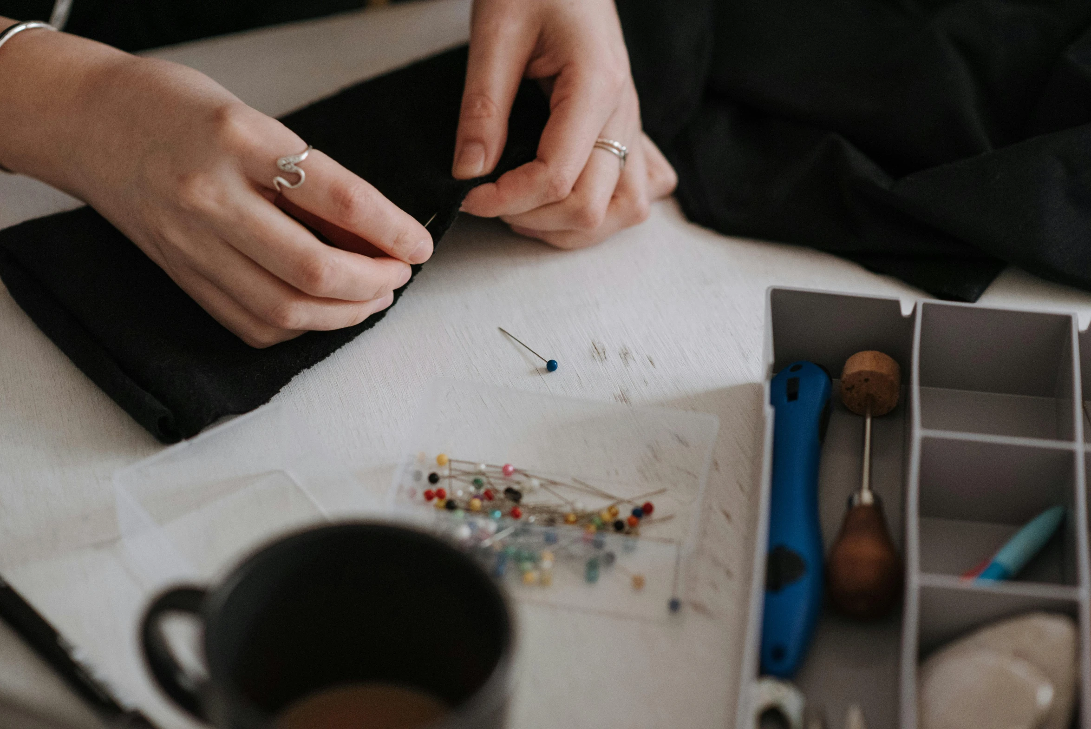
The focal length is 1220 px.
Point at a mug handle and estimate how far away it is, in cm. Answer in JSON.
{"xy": [163, 649], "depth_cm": 38.4}
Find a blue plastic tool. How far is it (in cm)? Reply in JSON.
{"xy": [794, 519], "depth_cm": 49.5}
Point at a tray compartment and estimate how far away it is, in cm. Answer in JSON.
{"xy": [996, 371], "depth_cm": 57.2}
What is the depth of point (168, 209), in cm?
57.6
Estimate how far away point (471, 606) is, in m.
0.397
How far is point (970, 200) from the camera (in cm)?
66.4
